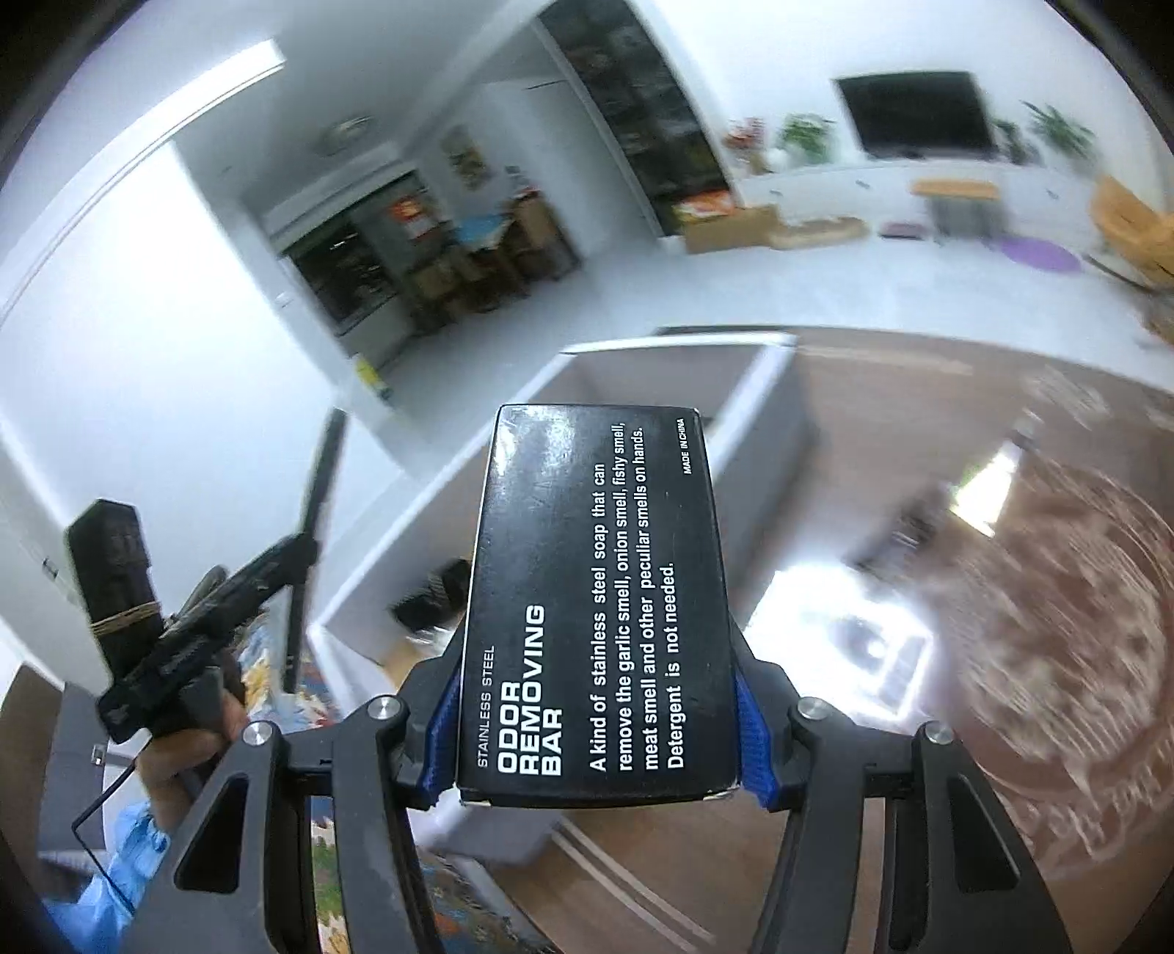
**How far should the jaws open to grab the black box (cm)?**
5.7

